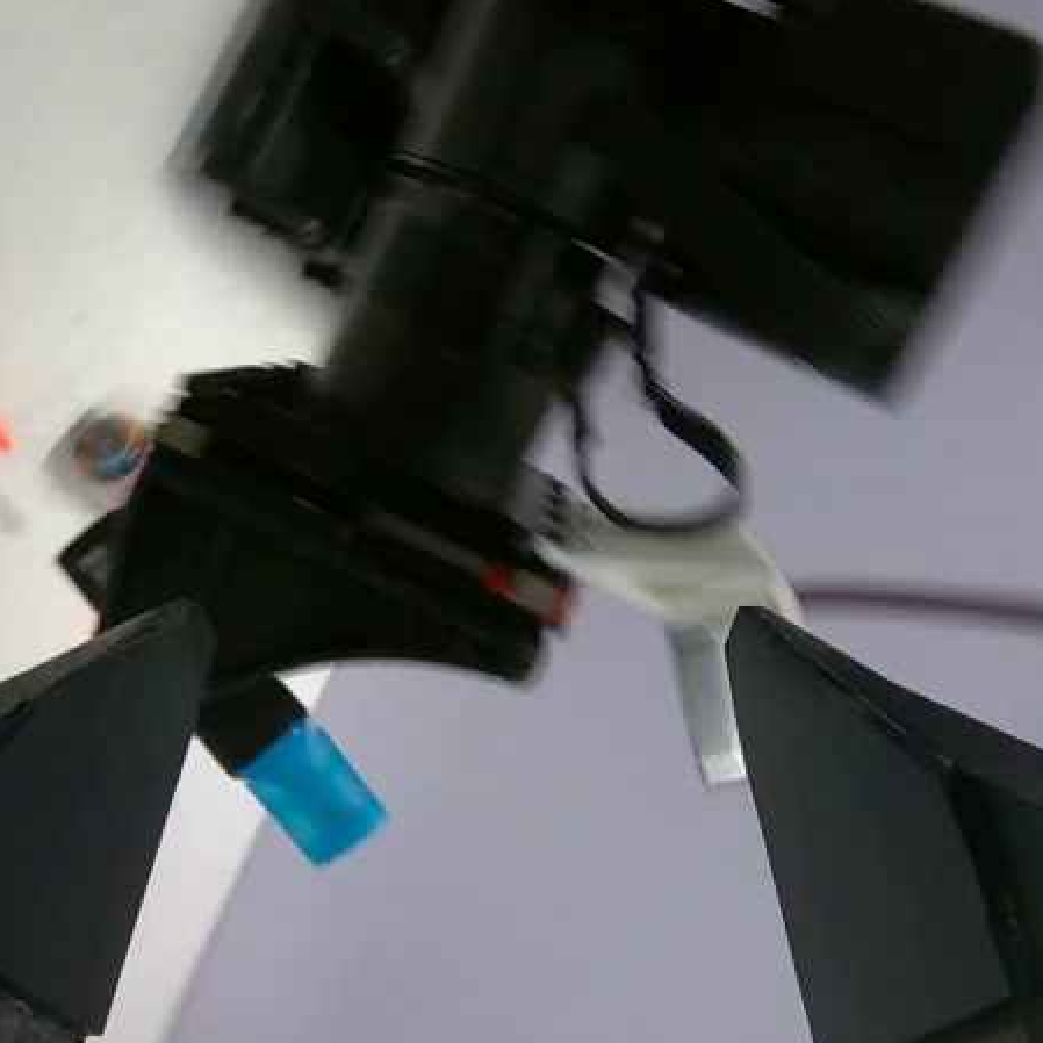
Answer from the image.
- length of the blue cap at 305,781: 3.5 cm
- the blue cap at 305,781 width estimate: 2.3 cm
